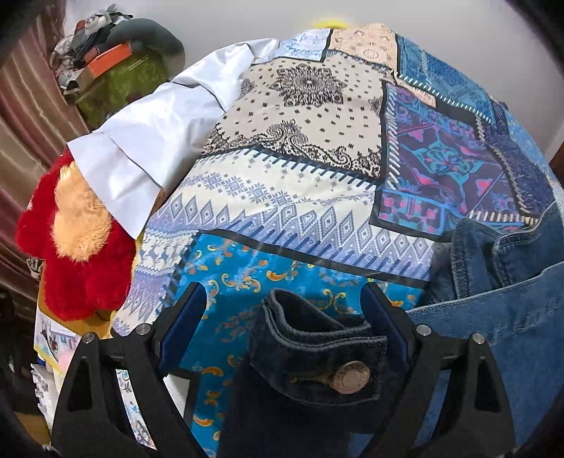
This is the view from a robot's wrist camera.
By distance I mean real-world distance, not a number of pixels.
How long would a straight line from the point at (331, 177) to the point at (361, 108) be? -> 0.132 meters.
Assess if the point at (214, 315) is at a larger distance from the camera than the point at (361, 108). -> No.
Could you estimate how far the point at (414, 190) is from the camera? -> 0.194 meters.
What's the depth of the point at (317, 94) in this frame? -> 0.251 meters.
